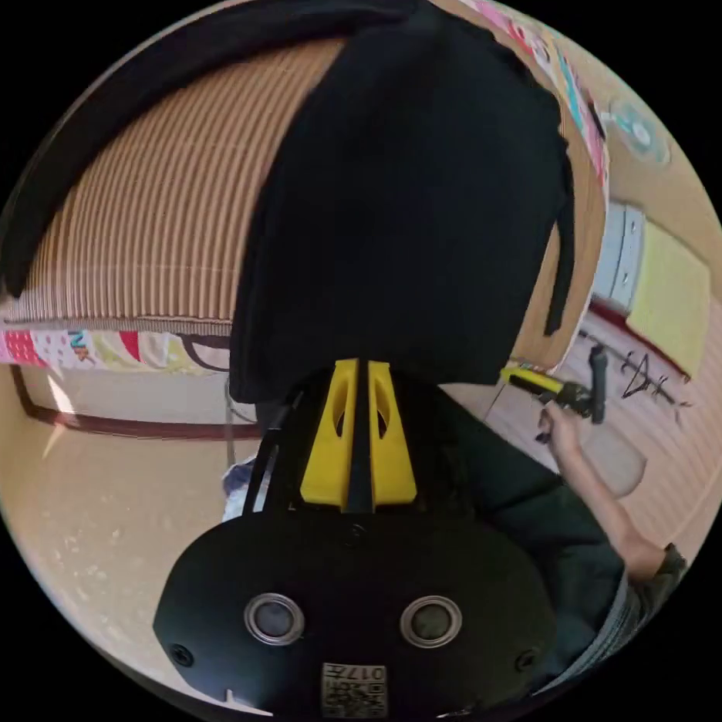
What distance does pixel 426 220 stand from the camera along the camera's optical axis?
0.674ft

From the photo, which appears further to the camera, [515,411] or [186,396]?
[515,411]

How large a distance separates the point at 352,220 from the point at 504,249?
0.893 feet

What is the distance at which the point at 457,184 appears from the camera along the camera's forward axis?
0.196 metres

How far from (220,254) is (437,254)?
231mm

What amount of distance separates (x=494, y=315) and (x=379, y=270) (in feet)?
0.845

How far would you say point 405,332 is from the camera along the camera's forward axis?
0.884 feet

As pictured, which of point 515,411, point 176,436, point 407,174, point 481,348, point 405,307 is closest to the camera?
point 407,174

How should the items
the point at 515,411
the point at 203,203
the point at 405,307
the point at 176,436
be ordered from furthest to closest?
the point at 515,411, the point at 176,436, the point at 405,307, the point at 203,203

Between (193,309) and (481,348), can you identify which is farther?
(481,348)

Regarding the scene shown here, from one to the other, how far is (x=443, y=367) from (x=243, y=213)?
33.6cm

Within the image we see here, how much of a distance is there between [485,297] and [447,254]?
0.397 ft

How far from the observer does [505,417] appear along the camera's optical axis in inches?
90.62

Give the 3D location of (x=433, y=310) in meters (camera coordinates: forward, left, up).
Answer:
(0.273, -0.095, 0.067)

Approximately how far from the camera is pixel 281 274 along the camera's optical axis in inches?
6.87

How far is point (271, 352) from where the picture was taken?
20.6cm

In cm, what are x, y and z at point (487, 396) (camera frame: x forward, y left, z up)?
(231.3, -152.3, -42.3)

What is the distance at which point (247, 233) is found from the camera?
5.89 inches

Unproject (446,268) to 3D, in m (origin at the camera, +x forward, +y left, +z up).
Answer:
(0.249, -0.108, 0.119)

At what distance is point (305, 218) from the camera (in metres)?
0.159

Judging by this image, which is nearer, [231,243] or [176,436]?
[231,243]

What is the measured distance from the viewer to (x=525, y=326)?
45.5 cm

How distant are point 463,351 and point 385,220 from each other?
249 mm
